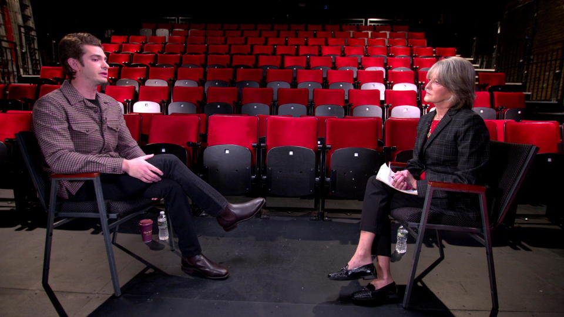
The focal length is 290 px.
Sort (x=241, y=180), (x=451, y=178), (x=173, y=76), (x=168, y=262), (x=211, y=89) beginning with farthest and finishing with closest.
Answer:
1. (x=173, y=76)
2. (x=211, y=89)
3. (x=241, y=180)
4. (x=168, y=262)
5. (x=451, y=178)

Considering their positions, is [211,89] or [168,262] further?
[211,89]

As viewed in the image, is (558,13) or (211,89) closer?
(211,89)

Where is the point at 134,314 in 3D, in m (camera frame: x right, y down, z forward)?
(-0.62, 0.66, 1.25)

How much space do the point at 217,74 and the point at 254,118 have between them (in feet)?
9.07

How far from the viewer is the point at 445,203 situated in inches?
51.7

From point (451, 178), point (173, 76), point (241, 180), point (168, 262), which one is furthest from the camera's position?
point (173, 76)

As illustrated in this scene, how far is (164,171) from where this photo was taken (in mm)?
1470

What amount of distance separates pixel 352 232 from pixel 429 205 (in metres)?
0.99

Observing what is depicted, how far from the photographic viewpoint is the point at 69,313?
1.26 meters

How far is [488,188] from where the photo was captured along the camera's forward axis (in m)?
1.36

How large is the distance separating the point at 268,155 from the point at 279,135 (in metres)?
0.32

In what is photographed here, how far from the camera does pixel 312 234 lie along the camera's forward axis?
212 centimetres

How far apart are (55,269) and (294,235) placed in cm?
141

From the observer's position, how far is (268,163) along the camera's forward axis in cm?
241

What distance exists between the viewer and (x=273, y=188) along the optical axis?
242 cm

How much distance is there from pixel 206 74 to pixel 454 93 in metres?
4.68

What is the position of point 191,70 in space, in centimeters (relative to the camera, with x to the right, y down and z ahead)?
(-159, -155, 515)

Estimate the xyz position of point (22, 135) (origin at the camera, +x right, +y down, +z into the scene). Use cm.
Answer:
(-113, -10, 127)

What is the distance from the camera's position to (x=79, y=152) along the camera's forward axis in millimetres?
1460

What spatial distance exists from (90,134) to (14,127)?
180 centimetres

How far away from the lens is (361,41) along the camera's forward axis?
710 centimetres
